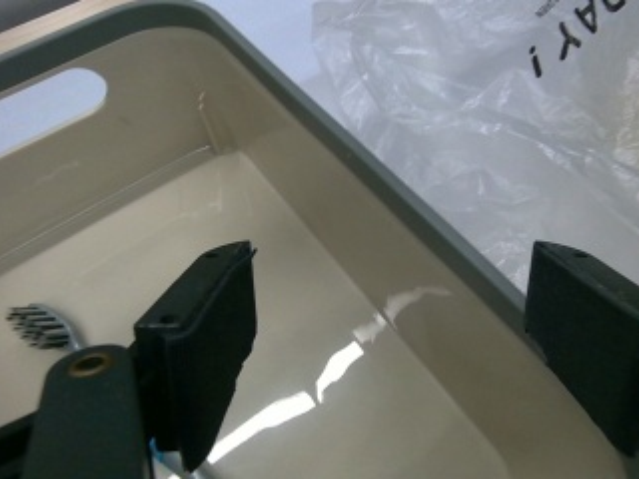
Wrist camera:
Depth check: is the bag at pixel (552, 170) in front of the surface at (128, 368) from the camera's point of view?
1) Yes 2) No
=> 2)
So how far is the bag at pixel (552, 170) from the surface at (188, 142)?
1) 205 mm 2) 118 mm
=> 1)
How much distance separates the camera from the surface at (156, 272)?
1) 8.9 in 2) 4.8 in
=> 1)
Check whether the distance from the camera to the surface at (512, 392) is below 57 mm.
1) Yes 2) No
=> 2)
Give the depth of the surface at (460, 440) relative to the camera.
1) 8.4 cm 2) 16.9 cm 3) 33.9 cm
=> 2)
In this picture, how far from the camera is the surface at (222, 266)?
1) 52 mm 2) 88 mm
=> 2)
